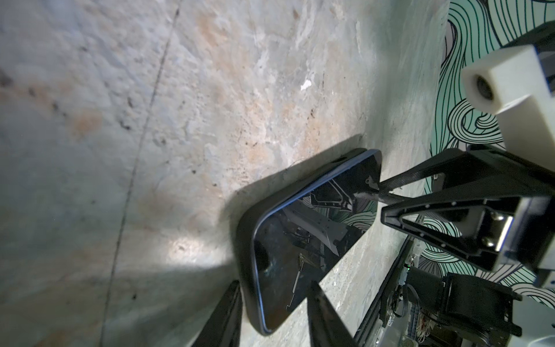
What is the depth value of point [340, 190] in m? 0.134 meters
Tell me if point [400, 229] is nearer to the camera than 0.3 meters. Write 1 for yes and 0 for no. 1
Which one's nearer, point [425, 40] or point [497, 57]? Point [497, 57]
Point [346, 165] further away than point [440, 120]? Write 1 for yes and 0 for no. 0
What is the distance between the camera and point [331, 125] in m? 0.144 meters
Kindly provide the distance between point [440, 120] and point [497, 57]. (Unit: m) 0.523 meters
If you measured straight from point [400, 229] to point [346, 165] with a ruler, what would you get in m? 0.078 meters
